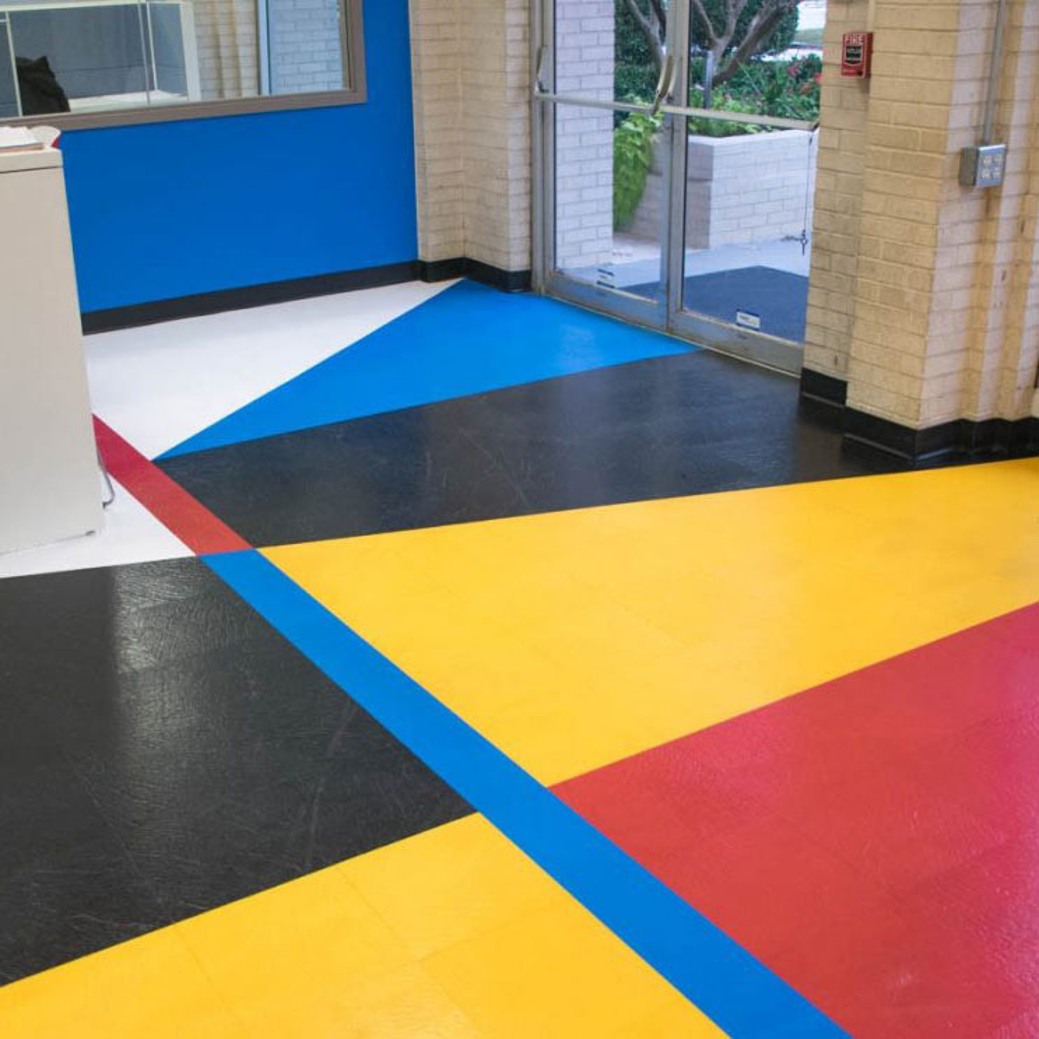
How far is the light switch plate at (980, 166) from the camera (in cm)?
479.7
